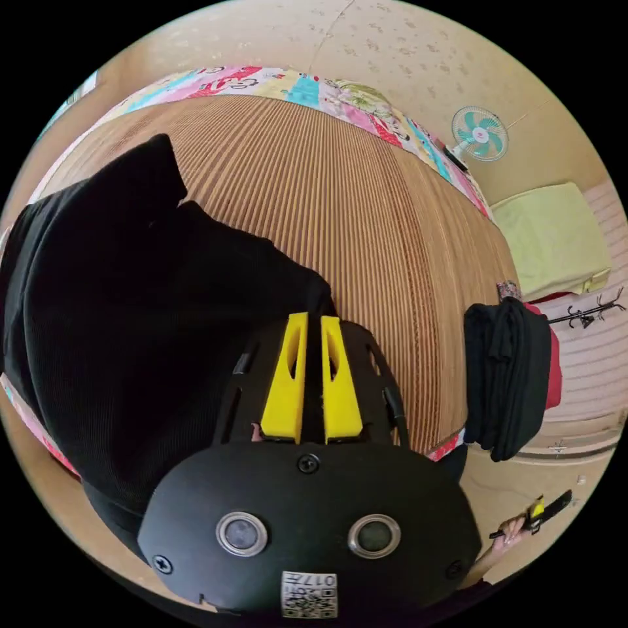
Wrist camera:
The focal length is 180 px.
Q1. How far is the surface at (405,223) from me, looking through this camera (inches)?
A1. 11.8 in.

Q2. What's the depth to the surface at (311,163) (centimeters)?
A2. 25.4 cm.

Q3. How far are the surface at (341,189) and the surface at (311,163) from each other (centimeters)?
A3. 7.5 cm.

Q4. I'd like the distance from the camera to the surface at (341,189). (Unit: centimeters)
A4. 26.1 cm.

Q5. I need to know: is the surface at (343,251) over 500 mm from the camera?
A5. No.

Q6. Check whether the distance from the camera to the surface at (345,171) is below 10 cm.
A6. No.

